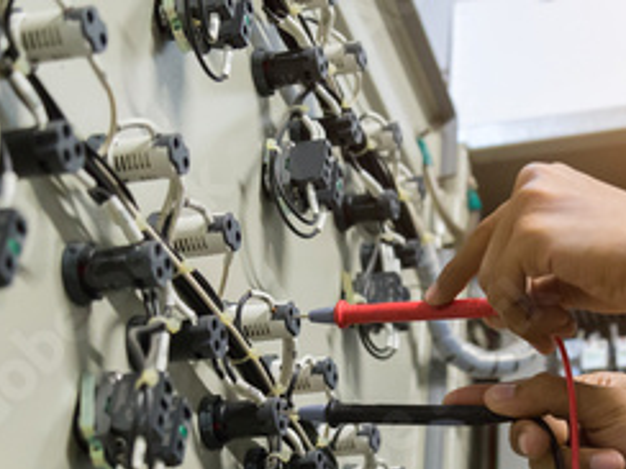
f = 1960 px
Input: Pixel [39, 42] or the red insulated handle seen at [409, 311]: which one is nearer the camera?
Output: Pixel [39, 42] is closest.
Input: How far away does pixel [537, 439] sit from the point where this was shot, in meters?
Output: Depth: 1.044 meters.
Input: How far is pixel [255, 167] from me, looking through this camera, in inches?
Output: 44.8 inches or so.
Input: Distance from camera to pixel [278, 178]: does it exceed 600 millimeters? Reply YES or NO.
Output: YES
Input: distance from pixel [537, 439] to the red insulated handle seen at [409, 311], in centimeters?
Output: Roughly 9.7 centimeters.
